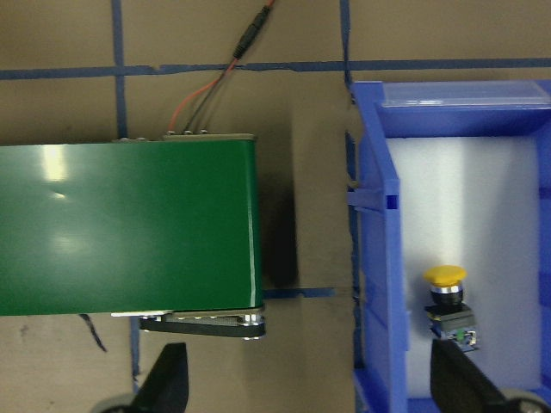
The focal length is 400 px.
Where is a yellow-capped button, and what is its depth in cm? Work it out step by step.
Location: (442, 275)
Edge pixels: (424, 276), (466, 276)
Size in the image = 466 − 424 = 42 px
Real size ≈ 3.9 cm
Depth = focal length × real size / size in the image = 400 × 3.9 / 42 = 37.1 cm
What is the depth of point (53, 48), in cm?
40.8
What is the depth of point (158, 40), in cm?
40.9
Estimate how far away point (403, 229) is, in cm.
41.4
